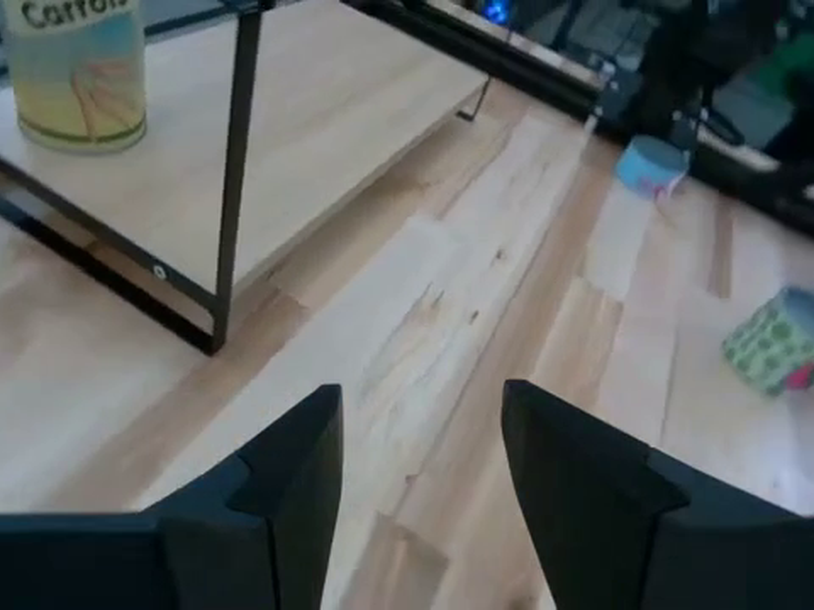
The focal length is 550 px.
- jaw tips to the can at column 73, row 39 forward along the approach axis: 0.193 m
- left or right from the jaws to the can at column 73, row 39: Left
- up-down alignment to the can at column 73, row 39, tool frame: 0.089 m up
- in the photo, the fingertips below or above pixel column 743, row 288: Below
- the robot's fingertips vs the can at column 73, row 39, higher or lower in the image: Lower
